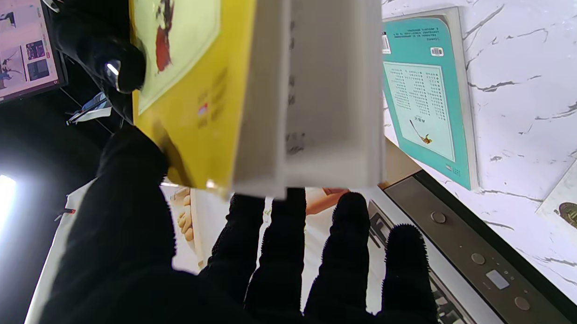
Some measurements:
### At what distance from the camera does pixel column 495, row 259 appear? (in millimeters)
442

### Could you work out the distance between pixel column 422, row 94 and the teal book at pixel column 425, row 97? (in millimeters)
6

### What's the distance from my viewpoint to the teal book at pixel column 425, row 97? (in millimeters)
313

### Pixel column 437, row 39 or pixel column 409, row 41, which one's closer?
pixel column 437, row 39

